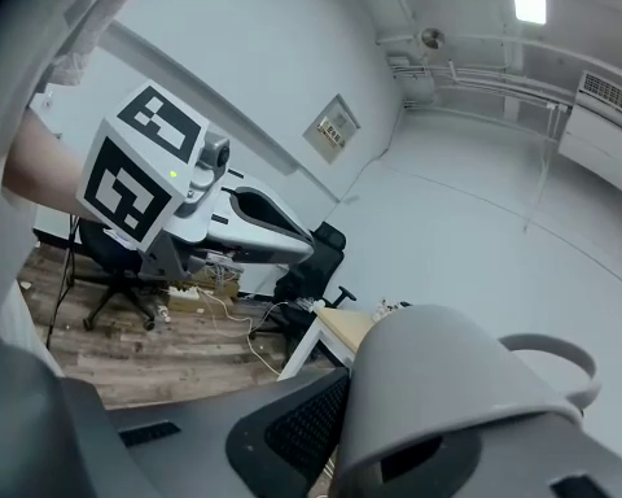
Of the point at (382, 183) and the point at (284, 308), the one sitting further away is the point at (382, 183).
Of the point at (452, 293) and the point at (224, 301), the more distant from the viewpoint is the point at (224, 301).
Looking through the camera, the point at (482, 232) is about 3.9 feet away.
